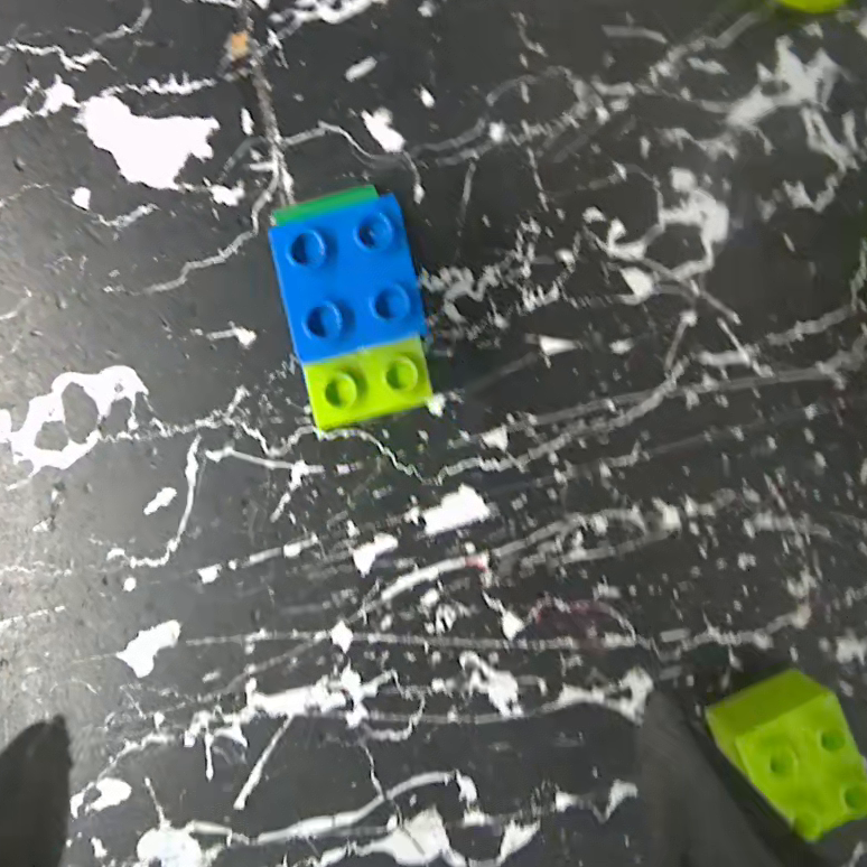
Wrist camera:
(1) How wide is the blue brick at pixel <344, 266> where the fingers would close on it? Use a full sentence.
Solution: The physical width of the blue brick at pixel <344, 266> comes out to 3.2 centimetres.
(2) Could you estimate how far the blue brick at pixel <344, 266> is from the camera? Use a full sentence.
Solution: Relative to the camera, the blue brick at pixel <344, 266> sits at a depth of 17.7 centimetres.
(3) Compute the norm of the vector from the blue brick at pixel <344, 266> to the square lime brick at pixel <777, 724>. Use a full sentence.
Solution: The blue brick at pixel <344, 266> and the square lime brick at pixel <777, 724> are 17.5 centimetres apart.
